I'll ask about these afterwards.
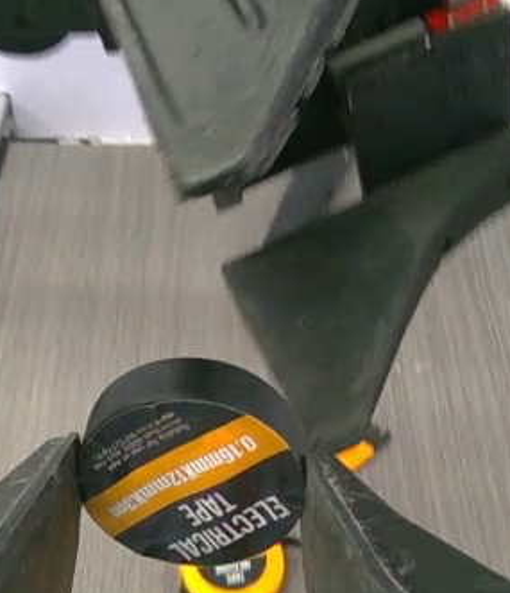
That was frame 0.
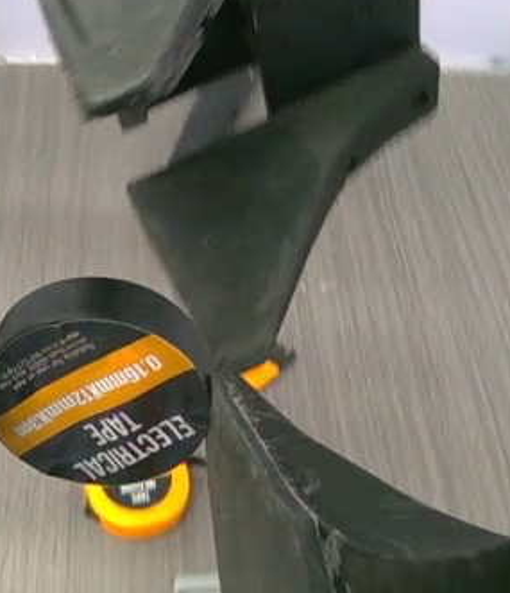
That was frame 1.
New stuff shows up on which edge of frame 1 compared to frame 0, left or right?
right

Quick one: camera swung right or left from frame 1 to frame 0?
left

